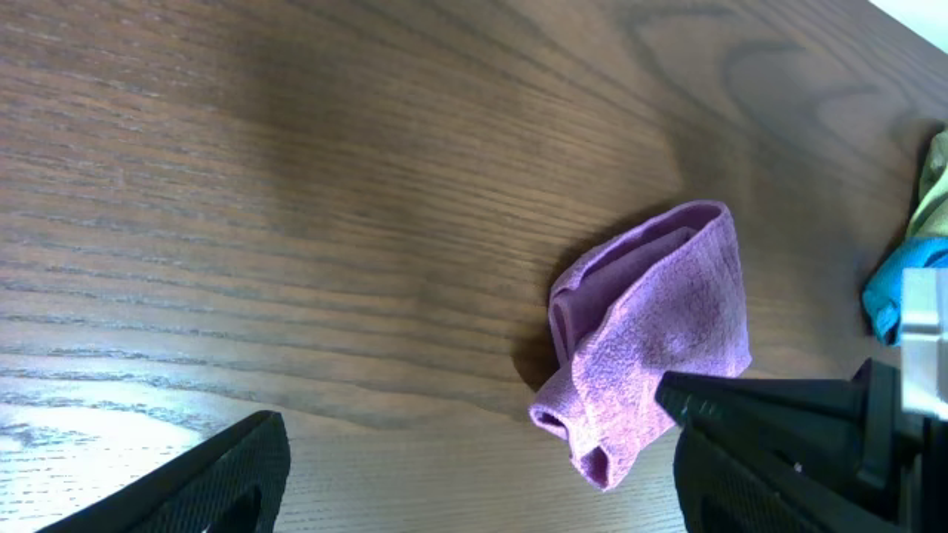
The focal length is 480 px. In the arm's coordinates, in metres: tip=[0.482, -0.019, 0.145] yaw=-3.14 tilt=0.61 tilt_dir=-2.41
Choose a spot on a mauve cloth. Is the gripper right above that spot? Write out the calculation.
Mauve cloth: at (646, 298)
Where the gripper would land: (327, 315)
Error right in the image ≈ 0.159 m
Error up in the image ≈ 0.007 m
Image right, in the arm's axes = (cos(yaw), sin(yaw)) = (cos(-3.14), sin(-3.14)) = (-1.000, -0.002)
Image up, in the arm's axes = (-sin(yaw), cos(yaw)) = (0.002, -1.000)
Move = error right × image right + error up × image up = 0.159 × (-1.000, -0.002) + 0.007 × (0.002, -1.000) = (-0.159, -0.007) m
Goal = tip + move = (0.482, -0.019) + (-0.159, -0.007) = (0.323, -0.026) m
Distance to move = √((-0.159)² + (-0.007)²) = 0.159 m
Lined up (within 0.02 m)? 0.159 ≥ 0.02, so no
